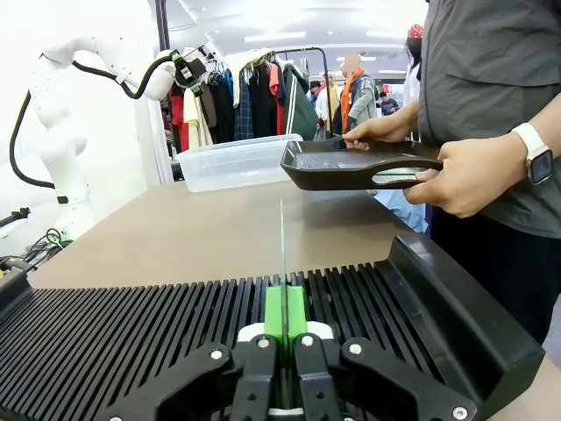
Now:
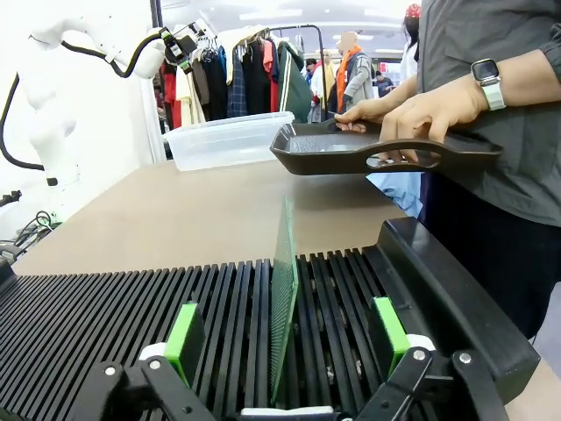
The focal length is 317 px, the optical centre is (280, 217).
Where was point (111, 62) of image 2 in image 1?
[122, 83]
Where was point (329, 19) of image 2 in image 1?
[332, 41]
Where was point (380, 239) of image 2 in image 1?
[391, 253]
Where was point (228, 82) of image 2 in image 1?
[235, 105]
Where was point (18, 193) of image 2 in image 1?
[27, 210]
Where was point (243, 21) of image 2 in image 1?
[248, 44]
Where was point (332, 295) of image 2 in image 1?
[349, 306]
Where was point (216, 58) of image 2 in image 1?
[223, 81]
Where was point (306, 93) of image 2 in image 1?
[312, 115]
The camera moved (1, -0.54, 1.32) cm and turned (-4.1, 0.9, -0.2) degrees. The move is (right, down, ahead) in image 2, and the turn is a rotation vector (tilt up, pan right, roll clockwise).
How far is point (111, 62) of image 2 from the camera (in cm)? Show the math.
In image 1: (122, 83)
Lens distortion: too large to triangulate
Depth by eye ≈ 83.0 cm
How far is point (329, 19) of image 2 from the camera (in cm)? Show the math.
In image 1: (332, 41)
Lens distortion: too large to triangulate
Depth by eye ≈ 538.9 cm
